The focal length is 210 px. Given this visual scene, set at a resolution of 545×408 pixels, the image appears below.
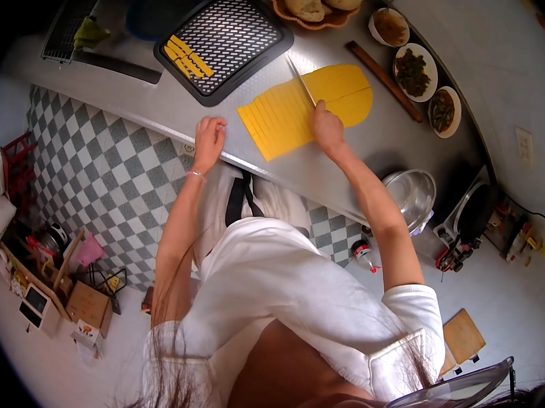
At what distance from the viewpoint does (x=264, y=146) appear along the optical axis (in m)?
0.505

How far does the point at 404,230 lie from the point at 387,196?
71 millimetres

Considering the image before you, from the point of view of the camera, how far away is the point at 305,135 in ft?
1.621

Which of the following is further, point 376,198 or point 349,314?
point 376,198

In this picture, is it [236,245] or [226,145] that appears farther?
[226,145]

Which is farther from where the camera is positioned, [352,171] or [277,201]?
[277,201]

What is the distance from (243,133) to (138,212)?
138.7 centimetres

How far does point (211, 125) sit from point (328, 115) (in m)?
0.256

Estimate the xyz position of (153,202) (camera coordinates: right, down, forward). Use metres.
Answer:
(-0.885, -0.012, 1.381)

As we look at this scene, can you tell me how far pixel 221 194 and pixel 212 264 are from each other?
207 mm

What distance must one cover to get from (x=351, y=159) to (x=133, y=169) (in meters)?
1.421

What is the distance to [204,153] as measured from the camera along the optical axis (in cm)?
42.3

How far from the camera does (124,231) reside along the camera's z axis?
4.891 ft

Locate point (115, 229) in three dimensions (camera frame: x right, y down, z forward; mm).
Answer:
(-1427, 224, 1504)

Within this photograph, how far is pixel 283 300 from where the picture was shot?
8.66 inches

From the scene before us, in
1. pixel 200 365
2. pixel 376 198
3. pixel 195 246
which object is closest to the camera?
pixel 200 365

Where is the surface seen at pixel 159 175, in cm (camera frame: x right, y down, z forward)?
(-76.6, -18.9, 126.2)

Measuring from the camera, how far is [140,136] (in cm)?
111.0

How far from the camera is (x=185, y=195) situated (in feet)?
1.281

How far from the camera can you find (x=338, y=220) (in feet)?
5.403

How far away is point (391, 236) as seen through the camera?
30.9 cm

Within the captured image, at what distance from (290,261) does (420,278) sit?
20.1 centimetres

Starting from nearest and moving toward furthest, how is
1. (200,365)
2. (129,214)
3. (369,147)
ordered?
(200,365), (369,147), (129,214)
